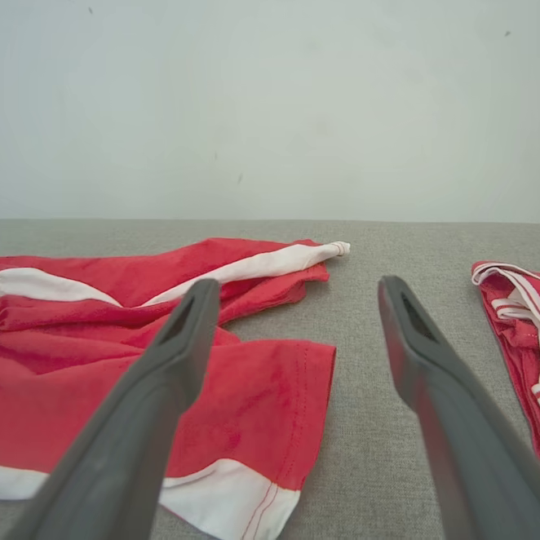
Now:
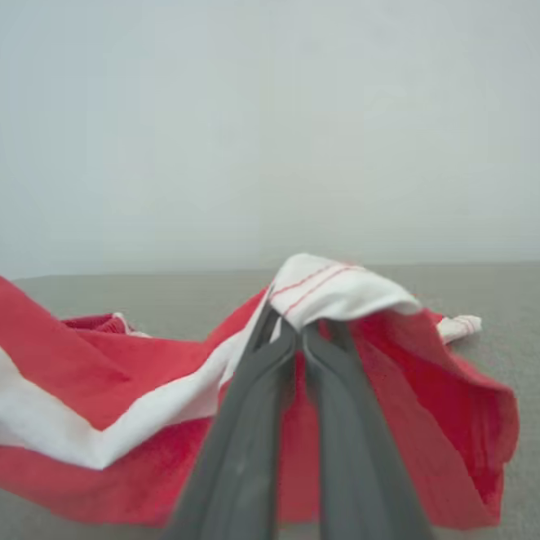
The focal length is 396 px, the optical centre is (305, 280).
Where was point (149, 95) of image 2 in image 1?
[62, 41]
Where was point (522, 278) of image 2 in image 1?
[388, 227]
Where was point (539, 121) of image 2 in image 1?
[415, 111]
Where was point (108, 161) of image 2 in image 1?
[11, 103]
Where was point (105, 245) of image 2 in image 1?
[0, 192]
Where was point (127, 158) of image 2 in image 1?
[33, 102]
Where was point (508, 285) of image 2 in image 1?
[377, 231]
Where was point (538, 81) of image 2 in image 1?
[415, 76]
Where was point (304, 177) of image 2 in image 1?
[215, 139]
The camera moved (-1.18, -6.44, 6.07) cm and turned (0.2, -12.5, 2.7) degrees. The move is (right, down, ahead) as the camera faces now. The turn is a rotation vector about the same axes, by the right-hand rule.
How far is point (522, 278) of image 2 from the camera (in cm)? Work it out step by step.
Same point in image 1: (388, 227)
Lens distortion: small
With the camera's turn undone = (388, 227) rotated by (-0.2, 12.5, -2.7) degrees = (481, 218)
Shift in y = 218 - 278 = -60 px
Pixels from centre = 218 - 280 = -62 px
Depth = (focal length * move down - pixels from centre * move ahead) / shift = (396 * (-6.44) - (-62) * 6.07) / (-60) = (-2550.24 - (-376.34)) / (-60) = -2173.9 / (-60) = 36.2 cm
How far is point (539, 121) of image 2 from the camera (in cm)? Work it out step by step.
Same point in image 1: (415, 111)
Lens distortion: too large to triangulate
Estimated depth ~ 46.3 cm
